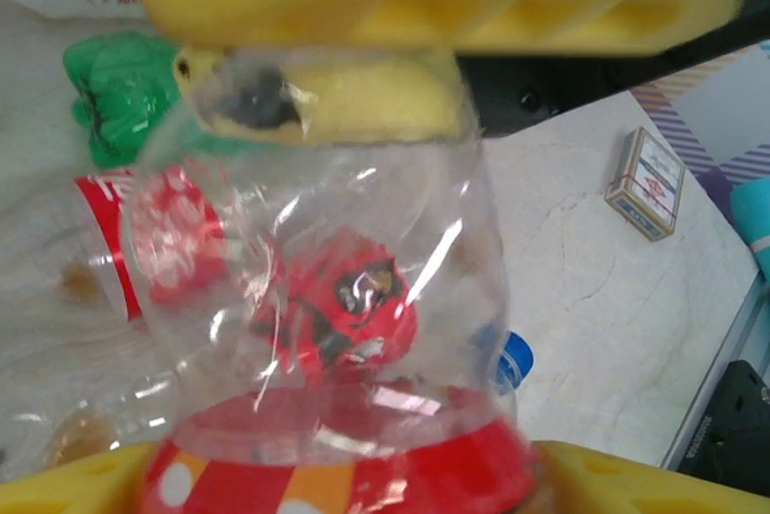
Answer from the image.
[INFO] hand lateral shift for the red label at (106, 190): 90 mm left
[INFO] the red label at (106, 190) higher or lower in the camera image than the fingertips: Higher
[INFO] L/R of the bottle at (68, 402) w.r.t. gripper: Left
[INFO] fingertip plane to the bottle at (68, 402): 103 mm
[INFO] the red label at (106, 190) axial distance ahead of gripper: 119 mm
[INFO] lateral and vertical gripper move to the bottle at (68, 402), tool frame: 117 mm left, 70 mm down
